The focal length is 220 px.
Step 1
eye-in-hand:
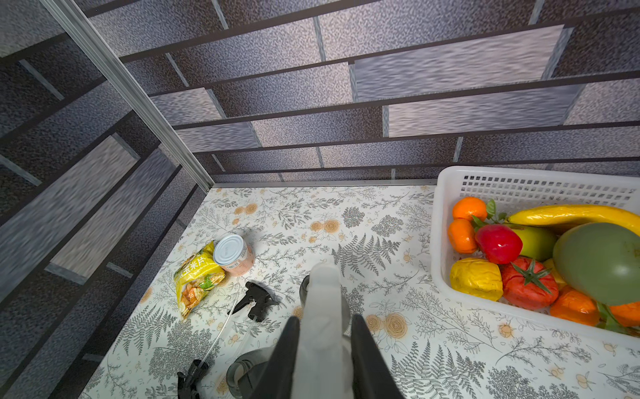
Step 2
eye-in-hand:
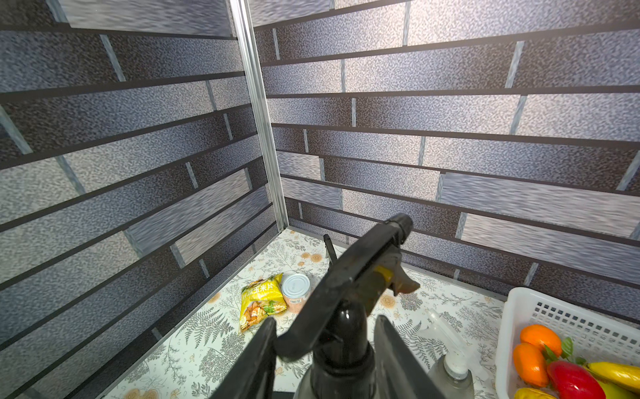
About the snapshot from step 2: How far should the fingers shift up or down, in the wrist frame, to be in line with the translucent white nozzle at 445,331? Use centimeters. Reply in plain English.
About 21.5 centimeters down.
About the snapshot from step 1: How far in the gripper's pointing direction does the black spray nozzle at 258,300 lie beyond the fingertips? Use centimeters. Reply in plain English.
The black spray nozzle at 258,300 is 27.0 centimeters ahead.
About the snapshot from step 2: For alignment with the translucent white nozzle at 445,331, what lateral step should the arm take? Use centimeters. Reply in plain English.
Roughly 17.6 centimeters right.
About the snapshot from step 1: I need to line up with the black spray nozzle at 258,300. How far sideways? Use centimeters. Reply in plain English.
13.9 centimeters left to line up with the black spray nozzle at 258,300.
